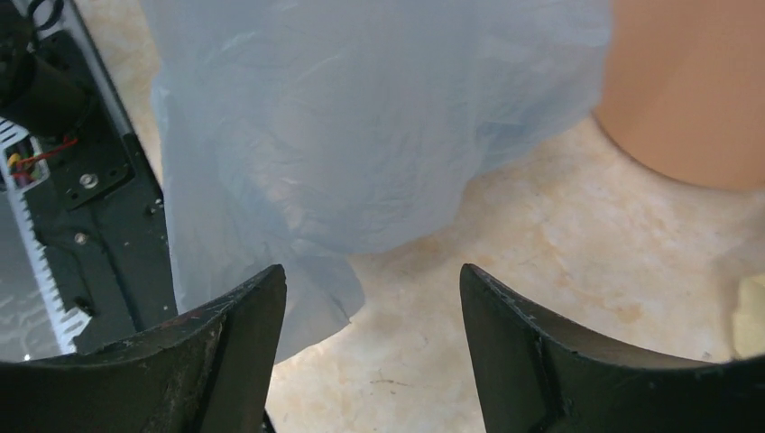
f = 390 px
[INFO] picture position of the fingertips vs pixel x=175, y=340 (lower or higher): higher
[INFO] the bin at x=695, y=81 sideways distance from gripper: 18 cm to the right
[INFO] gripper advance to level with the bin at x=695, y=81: 12 cm
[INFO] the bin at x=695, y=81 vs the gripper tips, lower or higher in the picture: higher
